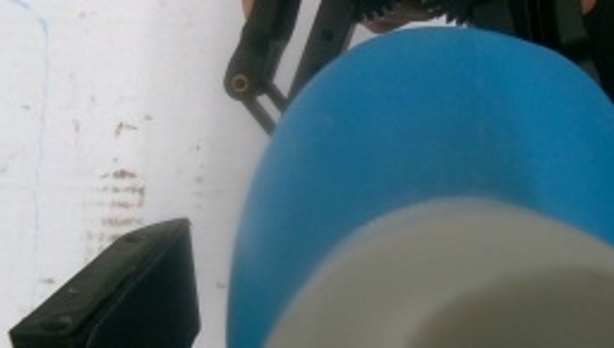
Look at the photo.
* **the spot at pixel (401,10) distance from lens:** 157 millimetres.
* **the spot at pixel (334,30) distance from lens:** 154 millimetres.
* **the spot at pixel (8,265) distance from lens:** 392 millimetres.
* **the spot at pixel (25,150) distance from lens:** 393 millimetres.
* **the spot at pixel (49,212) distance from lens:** 390 millimetres.
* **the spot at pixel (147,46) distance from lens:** 387 millimetres.
